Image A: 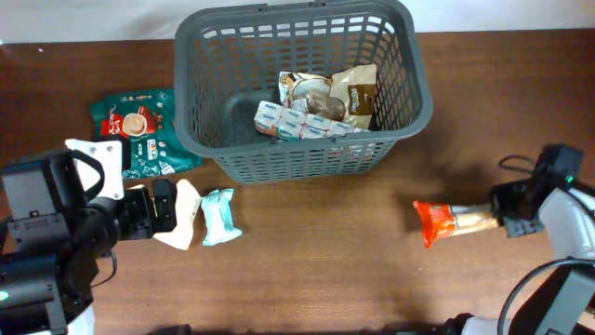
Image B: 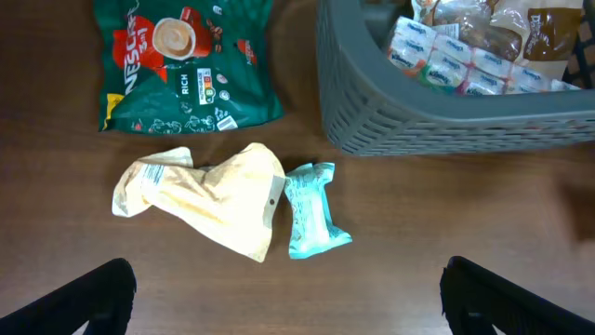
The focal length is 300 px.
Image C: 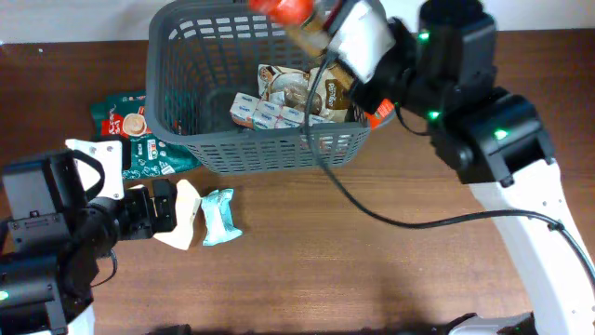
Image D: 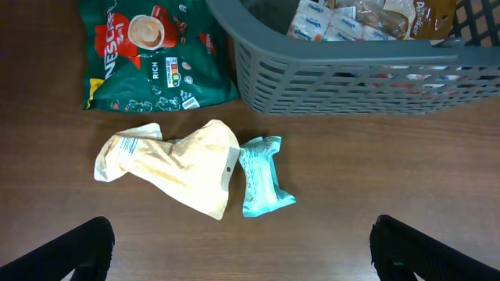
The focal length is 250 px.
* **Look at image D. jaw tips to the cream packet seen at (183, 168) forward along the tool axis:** 25.3 centimetres
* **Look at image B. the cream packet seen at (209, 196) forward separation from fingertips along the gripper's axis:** 25.6 centimetres
